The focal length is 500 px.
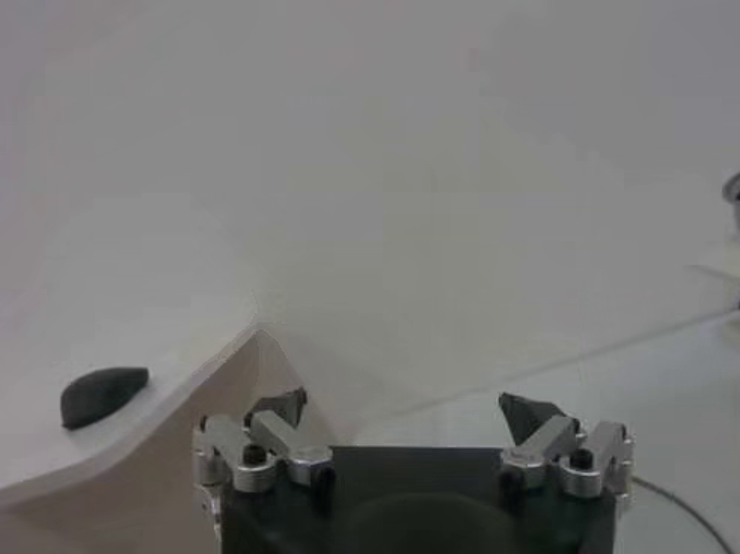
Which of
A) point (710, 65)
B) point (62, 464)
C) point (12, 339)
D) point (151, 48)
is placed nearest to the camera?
point (62, 464)

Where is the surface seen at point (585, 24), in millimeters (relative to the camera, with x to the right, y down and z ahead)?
(247, -288, 556)

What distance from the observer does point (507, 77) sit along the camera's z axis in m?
0.579

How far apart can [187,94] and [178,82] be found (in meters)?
0.018

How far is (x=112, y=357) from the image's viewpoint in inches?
29.26

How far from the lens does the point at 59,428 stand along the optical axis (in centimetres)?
51.4

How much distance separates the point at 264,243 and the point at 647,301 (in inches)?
19.99

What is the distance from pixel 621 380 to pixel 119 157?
0.689 meters

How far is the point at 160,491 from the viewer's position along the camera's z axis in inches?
31.48

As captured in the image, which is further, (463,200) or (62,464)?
(463,200)

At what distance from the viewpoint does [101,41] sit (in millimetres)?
620

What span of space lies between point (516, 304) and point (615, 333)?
137 mm

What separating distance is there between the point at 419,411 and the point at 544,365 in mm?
184

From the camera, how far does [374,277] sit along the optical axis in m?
0.664

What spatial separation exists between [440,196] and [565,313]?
0.227 m

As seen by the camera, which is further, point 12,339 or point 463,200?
point 12,339

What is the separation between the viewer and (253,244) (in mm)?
672

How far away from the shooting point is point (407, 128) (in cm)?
60.7

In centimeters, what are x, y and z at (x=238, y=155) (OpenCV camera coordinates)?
(-16.8, -15.5, 64.1)

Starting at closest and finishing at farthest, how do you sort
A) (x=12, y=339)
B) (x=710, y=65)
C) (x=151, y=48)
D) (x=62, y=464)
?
(x=62, y=464), (x=710, y=65), (x=151, y=48), (x=12, y=339)

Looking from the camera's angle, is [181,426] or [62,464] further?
[181,426]

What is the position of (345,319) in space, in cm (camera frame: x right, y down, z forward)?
(-3.2, 5.9, 68.5)

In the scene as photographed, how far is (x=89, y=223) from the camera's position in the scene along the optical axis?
0.689 meters
